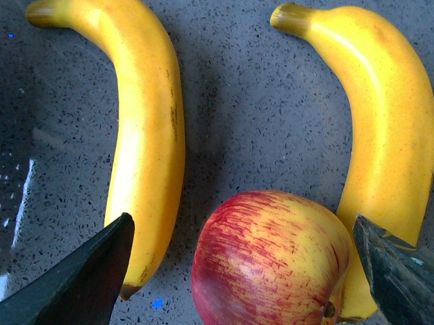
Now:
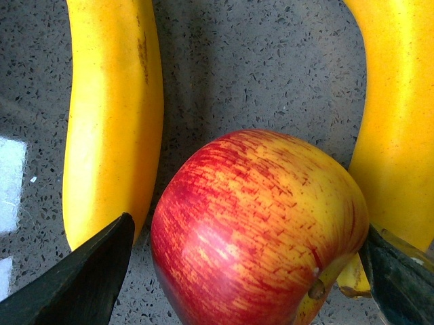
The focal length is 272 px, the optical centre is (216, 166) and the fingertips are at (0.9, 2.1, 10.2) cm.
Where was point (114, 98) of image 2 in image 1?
[151, 153]
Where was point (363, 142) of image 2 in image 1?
[348, 190]
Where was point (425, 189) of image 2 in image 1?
[395, 234]
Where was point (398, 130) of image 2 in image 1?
[374, 184]
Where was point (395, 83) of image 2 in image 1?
[372, 145]
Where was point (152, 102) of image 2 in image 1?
[179, 155]
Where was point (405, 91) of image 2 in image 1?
[380, 153]
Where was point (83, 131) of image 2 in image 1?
[125, 178]
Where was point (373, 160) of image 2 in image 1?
[355, 207]
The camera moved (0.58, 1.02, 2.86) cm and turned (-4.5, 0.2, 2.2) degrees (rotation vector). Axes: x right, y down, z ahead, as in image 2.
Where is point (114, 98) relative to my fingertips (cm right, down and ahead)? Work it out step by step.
In image 1: (151, 153)
Lens distortion: small
Corrected for the turn = (151, 153) rotated by (4.5, -0.2, -2.2) degrees = (149, 134)
Shift in y = 134 - 98 = 36 px
Pixels from centre = 134 - 166 = -32 px
Depth = (focal length * move down - pixels from centre * move ahead) / shift = (272 * 1.02 - (-32) * 2.86) / 36 = (277.44 - (-91.52)) / 36 = 368.96 / 36 = 10.2 cm
Right of the camera = (x - centre x) * depth / focal length = (114 - 216) * 10.2 / 272 = -3.8 cm
Down from the camera = (y - centre y) * depth / focal length = (98 - 166) * 10.2 / 272 = -2.5 cm
From the fingertips = (right, down, depth) - fingertips = (-3.8, -2.5, 10.2) - (0.9, 2.1, 10.2) = (-4.7, -4.6, 0.0) cm
Between the fingers? no
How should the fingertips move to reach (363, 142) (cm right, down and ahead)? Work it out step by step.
In image 1: (348, 190)
Lens distortion: small
Corrected for the turn = (348, 190) rotated by (4.5, -0.2, -2.2) degrees = (347, 164)
Shift in y = 164 - 142 = 22 px
Pixels from centre = 164 - 166 = -2 px
Depth = (focal length * move down - pixels from centre * move ahead) / shift = (272 * 1.02 - (-2) * 2.86) / 22 = (277.44 - (-5.72)) / 22 = 283.16 / 22 = 12.9 cm
Right of the camera = (x - centre x) * depth / focal length = (363 - 216) * 12.9 / 272 = 7.0 cm
Down from the camera = (y - centre y) * depth / focal length = (142 - 166) * 12.9 / 272 = -1.1 cm
From the fingertips = (right, down, depth) - fingertips = (7.0, -1.1, 12.9) - (0.9, 2.1, 10.2) = (6.1, -3.2, 2.7) cm
Between the fingers? no
